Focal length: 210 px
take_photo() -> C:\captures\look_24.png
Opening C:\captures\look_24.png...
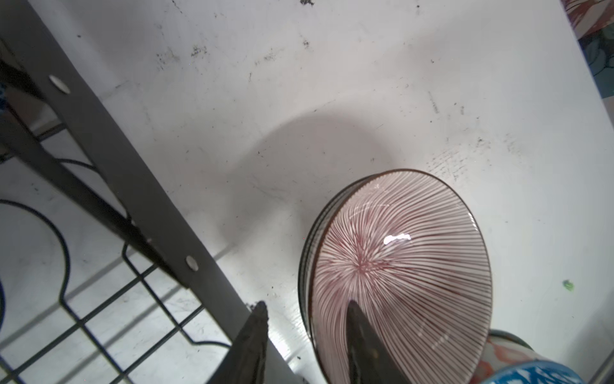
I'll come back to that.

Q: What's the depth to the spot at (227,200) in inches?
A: 6.3
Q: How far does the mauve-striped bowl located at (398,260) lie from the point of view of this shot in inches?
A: 6.1
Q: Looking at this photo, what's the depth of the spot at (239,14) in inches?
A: 6.6
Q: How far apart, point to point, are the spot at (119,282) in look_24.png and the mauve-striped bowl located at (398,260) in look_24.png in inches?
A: 7.4
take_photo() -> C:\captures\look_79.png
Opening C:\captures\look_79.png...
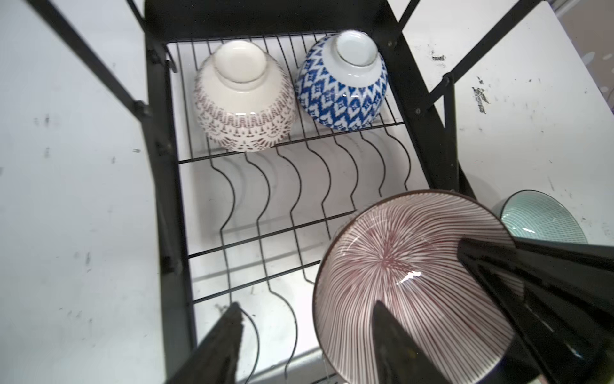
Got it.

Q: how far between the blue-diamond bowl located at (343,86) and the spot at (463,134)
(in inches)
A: 8.8
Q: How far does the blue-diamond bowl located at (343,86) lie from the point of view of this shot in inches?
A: 8.9
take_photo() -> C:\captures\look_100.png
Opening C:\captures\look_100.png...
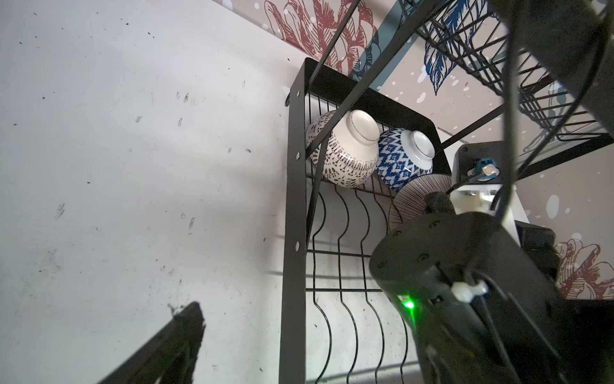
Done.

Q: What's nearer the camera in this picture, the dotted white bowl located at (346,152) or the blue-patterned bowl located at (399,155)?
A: dotted white bowl
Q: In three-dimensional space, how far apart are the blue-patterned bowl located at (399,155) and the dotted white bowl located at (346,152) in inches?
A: 4.2
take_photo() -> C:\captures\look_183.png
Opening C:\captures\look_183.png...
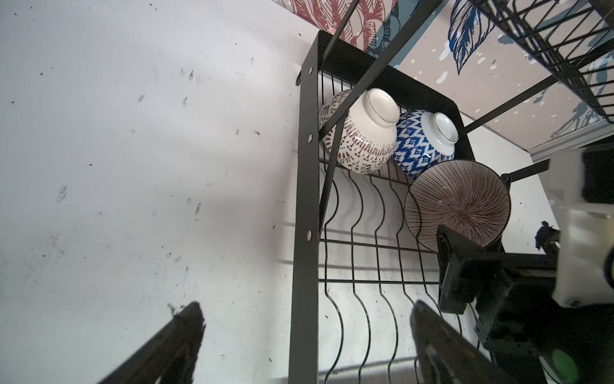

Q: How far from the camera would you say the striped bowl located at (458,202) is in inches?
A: 12.0
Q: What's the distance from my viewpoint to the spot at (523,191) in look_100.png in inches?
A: 27.4
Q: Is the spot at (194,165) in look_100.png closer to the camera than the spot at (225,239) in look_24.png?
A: No
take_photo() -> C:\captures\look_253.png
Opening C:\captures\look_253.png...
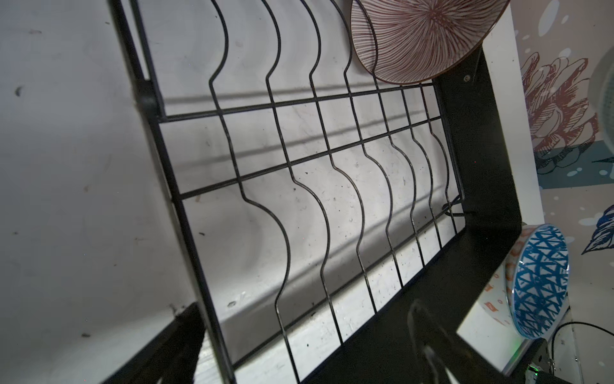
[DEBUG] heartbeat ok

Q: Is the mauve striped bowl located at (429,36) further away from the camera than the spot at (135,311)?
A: Yes
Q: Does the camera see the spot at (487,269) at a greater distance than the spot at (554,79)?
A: No
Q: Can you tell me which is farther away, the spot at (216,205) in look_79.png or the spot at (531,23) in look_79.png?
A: spot at (531,23) in look_79.png
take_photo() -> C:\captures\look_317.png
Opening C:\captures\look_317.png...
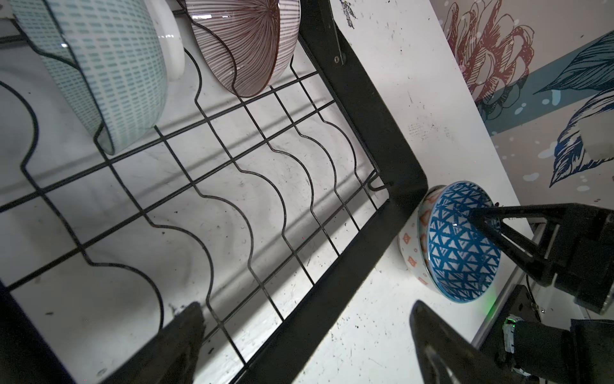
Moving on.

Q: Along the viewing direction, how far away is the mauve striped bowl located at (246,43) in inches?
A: 7.9
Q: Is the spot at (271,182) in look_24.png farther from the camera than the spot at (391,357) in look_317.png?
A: No
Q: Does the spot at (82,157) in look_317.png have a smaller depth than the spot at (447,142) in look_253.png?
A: Yes
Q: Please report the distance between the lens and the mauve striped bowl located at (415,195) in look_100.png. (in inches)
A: 13.2
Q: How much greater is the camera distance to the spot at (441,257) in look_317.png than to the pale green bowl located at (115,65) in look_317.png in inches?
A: 6.8
